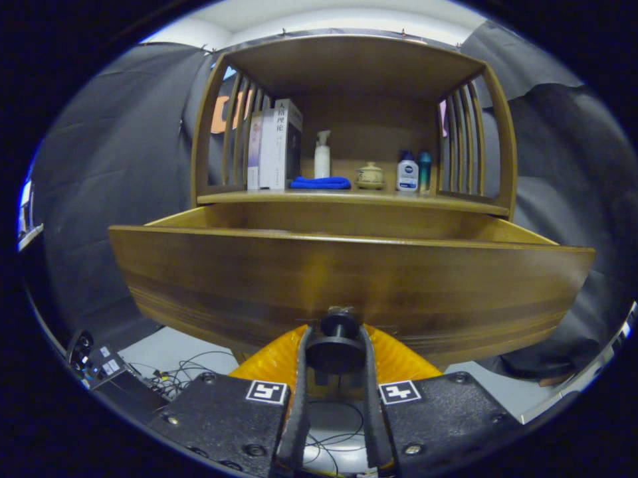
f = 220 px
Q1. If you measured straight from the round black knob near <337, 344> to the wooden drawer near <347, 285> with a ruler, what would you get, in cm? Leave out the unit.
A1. 4.6

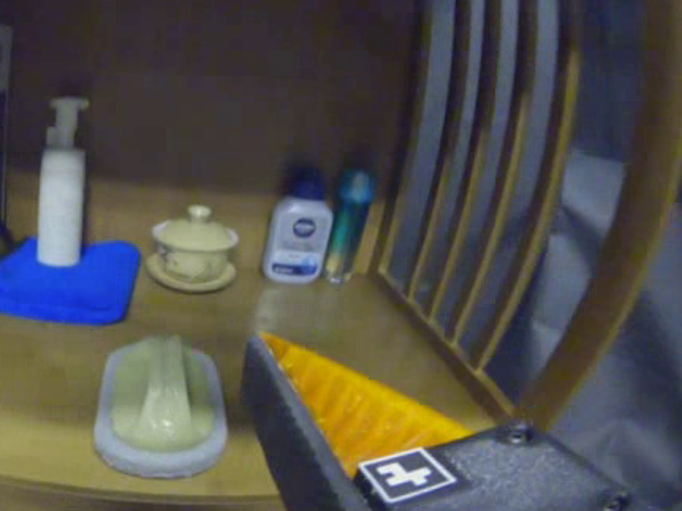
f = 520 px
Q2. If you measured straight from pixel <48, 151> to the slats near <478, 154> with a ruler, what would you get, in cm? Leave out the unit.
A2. 39.0

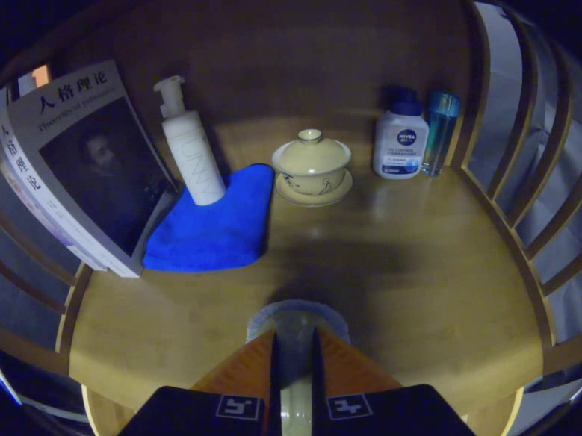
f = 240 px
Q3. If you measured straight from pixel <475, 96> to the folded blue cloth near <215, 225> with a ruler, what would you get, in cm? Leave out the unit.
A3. 35.9

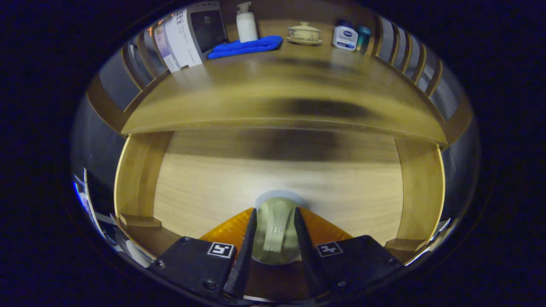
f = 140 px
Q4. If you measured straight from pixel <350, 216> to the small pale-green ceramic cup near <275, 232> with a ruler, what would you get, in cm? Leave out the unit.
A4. 12.4

